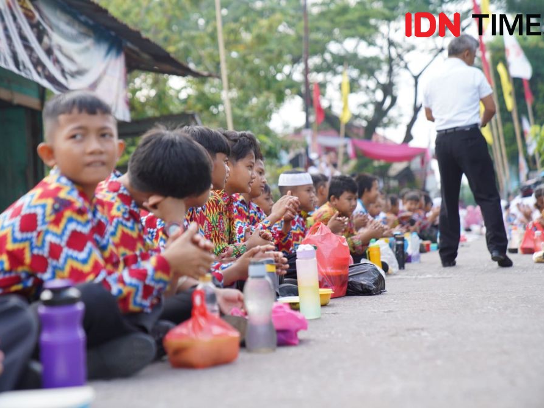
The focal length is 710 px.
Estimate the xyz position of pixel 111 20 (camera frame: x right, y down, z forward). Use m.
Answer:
(-1.90, -2.18, 8.40)

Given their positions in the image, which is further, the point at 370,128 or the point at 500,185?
the point at 370,128

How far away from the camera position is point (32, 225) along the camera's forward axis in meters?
2.62

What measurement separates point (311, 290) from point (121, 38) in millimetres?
6320

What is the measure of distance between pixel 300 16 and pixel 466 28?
24.1ft

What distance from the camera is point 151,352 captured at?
2701mm

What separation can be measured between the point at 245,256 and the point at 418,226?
9277 millimetres

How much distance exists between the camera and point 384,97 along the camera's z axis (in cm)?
3315

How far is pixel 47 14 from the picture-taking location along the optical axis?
24.4 ft

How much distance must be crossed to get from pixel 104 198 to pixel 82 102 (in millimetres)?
492

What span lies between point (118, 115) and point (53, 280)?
7.26 metres

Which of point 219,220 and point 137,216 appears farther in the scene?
point 219,220

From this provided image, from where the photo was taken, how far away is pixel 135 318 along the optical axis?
2.84m

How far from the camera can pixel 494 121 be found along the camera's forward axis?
28.3m

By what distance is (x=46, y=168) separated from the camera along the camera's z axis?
10.5 metres

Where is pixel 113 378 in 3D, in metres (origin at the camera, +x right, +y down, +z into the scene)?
(-0.61, 0.67, 2.72)

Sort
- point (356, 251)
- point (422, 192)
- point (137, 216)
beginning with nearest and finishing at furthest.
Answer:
point (137, 216)
point (356, 251)
point (422, 192)

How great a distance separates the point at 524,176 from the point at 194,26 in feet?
44.8

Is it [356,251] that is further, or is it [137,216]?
[356,251]

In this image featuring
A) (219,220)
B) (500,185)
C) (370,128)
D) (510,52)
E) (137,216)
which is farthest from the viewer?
(370,128)

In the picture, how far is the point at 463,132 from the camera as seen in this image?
746 centimetres

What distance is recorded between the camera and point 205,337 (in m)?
2.85

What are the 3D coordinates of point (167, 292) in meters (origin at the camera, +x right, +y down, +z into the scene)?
(-0.48, 0.40, 3.23)
